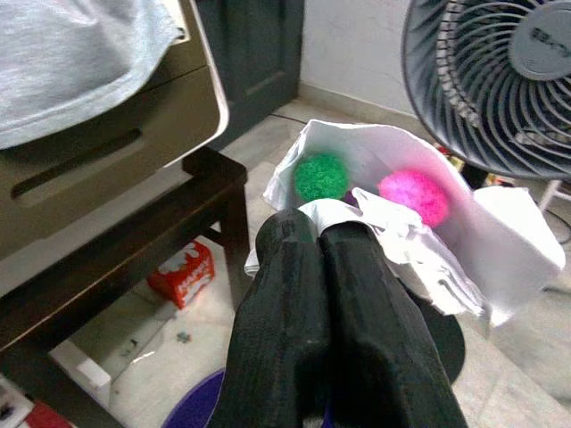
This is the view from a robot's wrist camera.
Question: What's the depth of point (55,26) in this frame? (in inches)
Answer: About 10.4 inches.

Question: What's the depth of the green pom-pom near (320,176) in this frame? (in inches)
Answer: About 4.7 inches.

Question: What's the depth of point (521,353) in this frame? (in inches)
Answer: About 31.6 inches.

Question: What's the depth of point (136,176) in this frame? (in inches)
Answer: About 15.1 inches.

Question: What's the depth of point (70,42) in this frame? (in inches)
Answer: About 10.7 inches.

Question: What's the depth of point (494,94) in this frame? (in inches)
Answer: About 13.9 inches.

